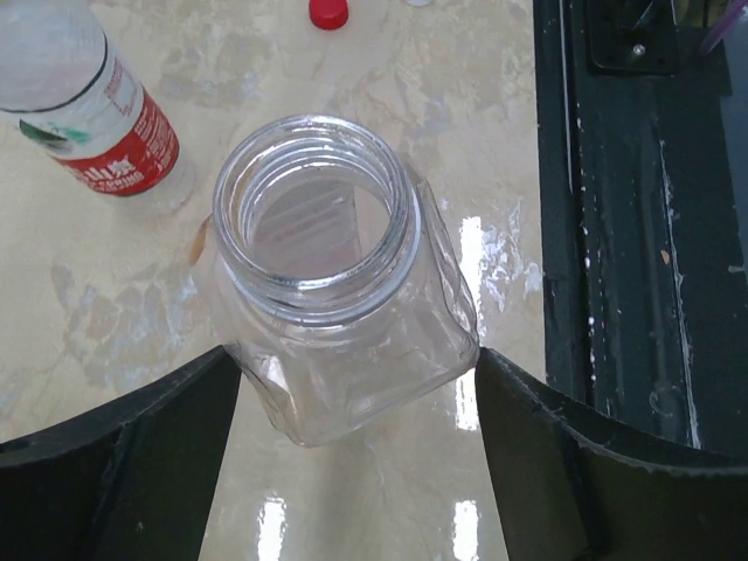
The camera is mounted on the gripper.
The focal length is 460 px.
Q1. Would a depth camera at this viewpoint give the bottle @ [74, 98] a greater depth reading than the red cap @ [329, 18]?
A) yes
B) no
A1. B

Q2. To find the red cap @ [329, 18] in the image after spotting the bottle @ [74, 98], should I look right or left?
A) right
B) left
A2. A

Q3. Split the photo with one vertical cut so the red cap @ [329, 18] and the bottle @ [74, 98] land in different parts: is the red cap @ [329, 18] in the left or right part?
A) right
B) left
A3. A

